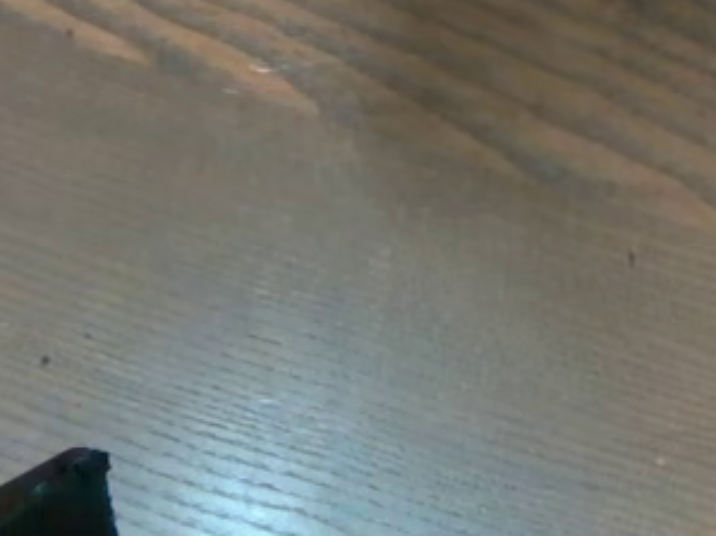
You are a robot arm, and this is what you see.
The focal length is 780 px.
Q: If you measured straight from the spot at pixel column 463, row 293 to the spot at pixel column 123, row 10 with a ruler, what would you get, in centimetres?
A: 15.1 centimetres
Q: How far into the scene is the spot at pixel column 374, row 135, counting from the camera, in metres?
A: 0.268 metres
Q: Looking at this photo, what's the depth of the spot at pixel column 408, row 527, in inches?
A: 10.7 inches
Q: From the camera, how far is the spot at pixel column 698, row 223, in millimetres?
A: 262 millimetres
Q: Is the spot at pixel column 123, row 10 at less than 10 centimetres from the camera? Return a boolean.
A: false
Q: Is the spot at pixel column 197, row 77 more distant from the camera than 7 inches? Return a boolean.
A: true
